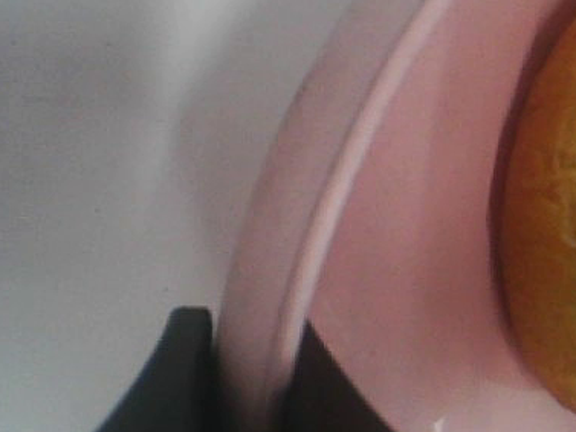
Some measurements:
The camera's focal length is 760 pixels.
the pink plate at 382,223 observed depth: 13.5 centimetres
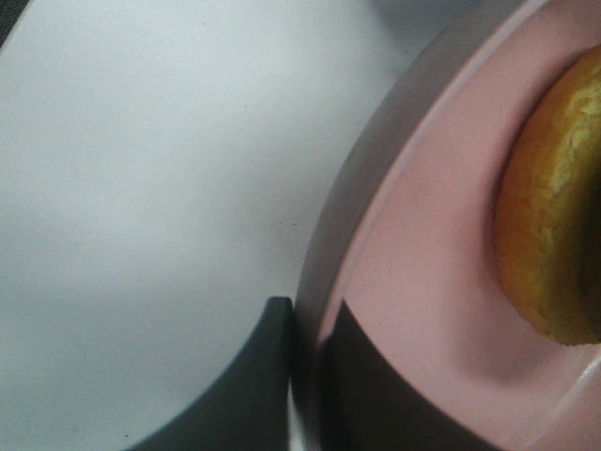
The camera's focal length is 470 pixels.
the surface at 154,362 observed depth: 21.4 centimetres
